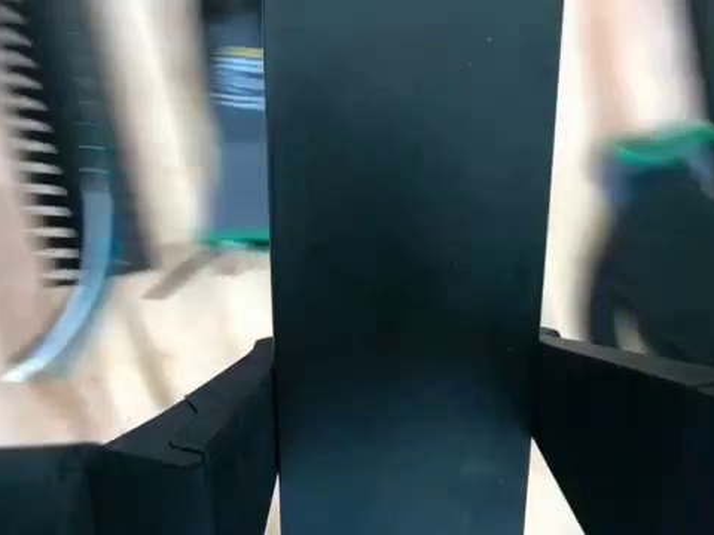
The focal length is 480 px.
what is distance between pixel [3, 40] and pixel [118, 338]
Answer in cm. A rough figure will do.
approx. 22 centimeters
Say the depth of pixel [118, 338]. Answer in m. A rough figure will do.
approx. 0.34 meters
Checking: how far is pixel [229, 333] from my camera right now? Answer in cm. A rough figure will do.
approx. 34 centimeters
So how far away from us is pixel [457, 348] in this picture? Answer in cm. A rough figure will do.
approx. 9 centimeters
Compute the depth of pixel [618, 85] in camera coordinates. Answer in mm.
approx. 337 millimeters
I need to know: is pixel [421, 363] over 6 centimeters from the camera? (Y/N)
Y
